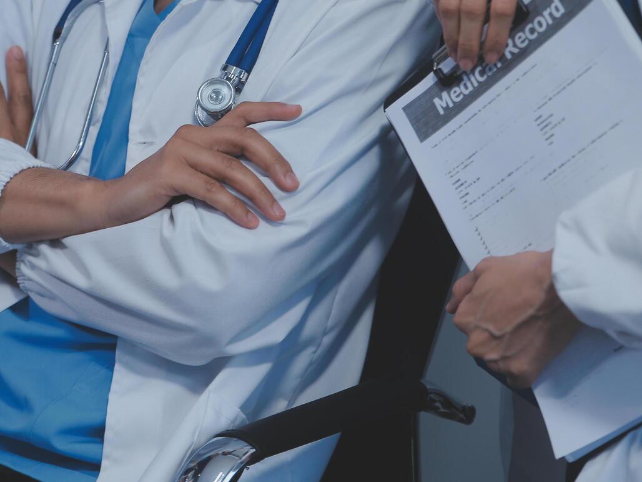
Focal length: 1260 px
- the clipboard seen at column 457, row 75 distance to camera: 37.4 inches.
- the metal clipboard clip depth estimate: 37.3 inches.
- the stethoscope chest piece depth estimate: 41.6 inches.
